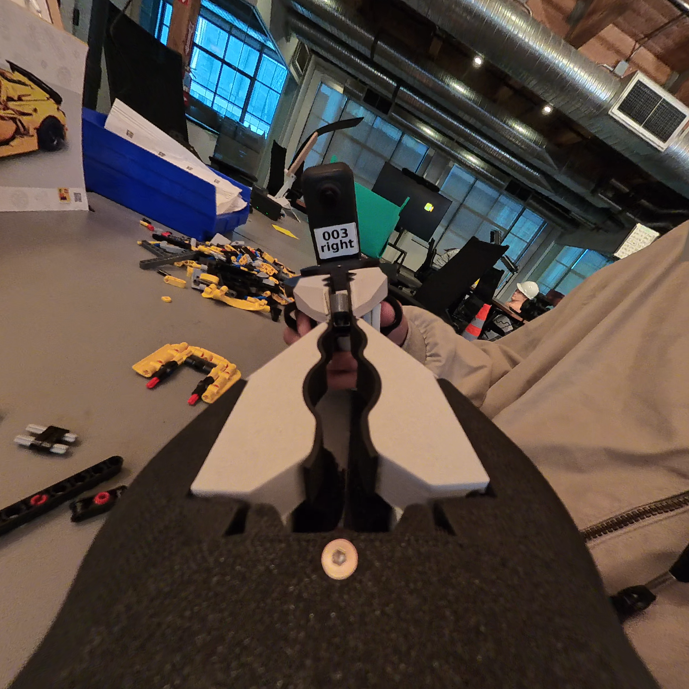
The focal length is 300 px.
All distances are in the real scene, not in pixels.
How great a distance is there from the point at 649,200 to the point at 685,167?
4.966 feet

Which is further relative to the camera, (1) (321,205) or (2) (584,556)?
(1) (321,205)

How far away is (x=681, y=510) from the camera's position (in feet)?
0.60

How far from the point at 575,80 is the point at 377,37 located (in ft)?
8.93

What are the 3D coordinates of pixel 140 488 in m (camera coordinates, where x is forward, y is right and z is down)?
(0.064, -0.043, 0.031)

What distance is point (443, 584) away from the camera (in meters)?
0.05

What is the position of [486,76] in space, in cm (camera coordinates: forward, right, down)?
(399.9, 184.9, -349.5)

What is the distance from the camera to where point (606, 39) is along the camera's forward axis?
3.02m

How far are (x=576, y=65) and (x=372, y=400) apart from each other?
13.906ft

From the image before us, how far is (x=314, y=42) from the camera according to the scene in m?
4.84

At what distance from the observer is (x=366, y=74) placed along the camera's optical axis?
4916mm

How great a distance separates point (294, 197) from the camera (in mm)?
3252

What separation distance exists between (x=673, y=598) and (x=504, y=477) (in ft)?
0.67

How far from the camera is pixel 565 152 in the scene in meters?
4.38

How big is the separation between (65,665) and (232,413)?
49 millimetres

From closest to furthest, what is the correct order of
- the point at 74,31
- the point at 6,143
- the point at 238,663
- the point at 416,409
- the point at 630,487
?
the point at 238,663 < the point at 416,409 < the point at 630,487 < the point at 6,143 < the point at 74,31

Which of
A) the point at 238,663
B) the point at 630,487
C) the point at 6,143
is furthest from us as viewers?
the point at 6,143

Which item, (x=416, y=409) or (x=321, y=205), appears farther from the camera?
(x=321, y=205)

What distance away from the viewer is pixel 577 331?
0.32 metres

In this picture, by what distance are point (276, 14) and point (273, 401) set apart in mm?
6619

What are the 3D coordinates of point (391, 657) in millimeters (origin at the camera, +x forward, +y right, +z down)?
(39, 6, 42)

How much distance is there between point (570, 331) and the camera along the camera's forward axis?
32.0 cm

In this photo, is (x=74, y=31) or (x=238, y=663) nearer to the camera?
(x=238, y=663)
